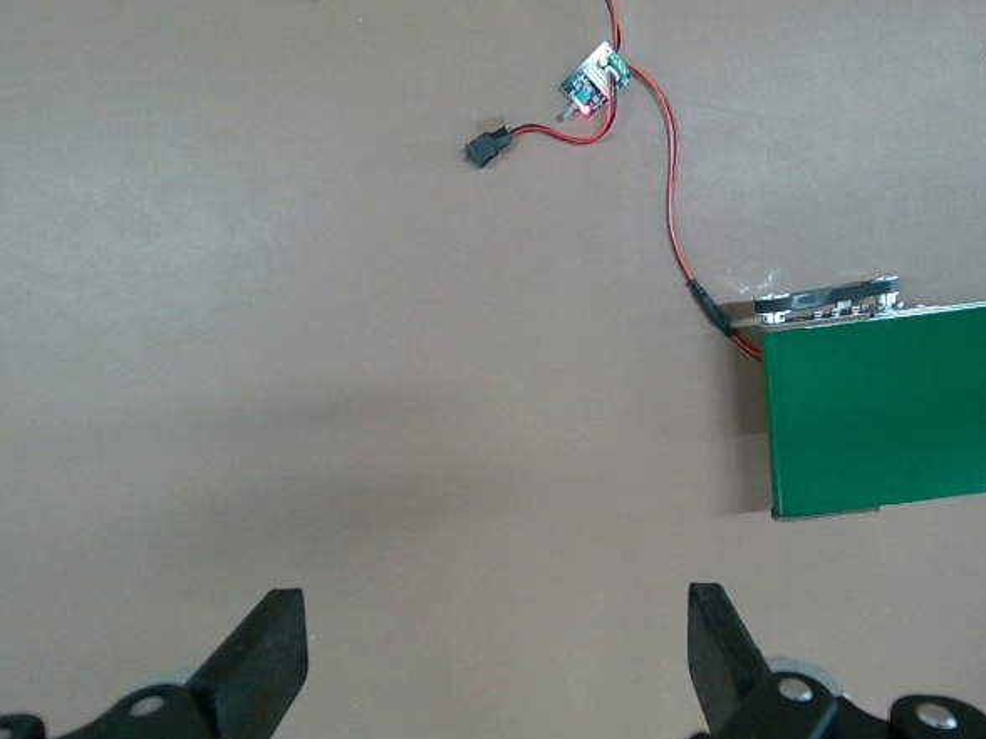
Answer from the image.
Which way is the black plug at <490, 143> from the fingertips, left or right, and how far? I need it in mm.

It comes to 32 mm left.

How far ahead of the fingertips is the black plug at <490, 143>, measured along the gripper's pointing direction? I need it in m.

Looks like 0.379 m.

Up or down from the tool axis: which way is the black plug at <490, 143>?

It's up in the gripper's frame.

